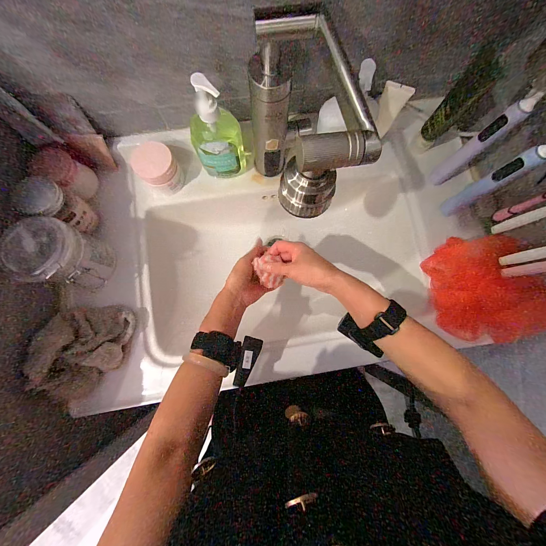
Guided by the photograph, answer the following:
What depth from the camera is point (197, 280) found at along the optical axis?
0.548 meters

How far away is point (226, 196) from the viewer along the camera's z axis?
0.556 metres

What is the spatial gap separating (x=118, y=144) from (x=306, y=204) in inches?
16.49

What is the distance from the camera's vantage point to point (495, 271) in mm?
382

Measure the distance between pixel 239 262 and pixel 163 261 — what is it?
194mm

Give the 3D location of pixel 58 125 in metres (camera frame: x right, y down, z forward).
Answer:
(-0.342, -0.235, 0.384)

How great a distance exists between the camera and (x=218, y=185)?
534mm

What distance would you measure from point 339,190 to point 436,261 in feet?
0.850

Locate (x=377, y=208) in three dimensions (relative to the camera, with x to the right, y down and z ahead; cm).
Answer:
(23.2, -14.4, 53.6)

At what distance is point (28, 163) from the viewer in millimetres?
364

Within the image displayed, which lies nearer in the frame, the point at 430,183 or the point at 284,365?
the point at 284,365

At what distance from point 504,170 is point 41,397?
731 millimetres

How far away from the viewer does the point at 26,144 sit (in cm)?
35.9

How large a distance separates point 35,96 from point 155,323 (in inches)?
15.24

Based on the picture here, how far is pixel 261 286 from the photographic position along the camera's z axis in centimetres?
41.5

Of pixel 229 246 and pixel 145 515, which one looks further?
pixel 229 246

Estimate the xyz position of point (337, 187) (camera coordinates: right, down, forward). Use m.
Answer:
(0.154, -0.205, 0.572)

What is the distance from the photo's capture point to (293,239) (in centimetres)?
62.3

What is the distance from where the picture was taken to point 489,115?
35.1cm

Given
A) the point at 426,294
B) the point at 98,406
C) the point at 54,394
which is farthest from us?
the point at 426,294

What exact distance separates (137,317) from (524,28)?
69.1 centimetres

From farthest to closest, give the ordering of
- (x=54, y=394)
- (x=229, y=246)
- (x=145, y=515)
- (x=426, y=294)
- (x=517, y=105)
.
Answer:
(x=229, y=246) → (x=426, y=294) → (x=54, y=394) → (x=517, y=105) → (x=145, y=515)

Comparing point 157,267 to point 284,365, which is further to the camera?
point 157,267
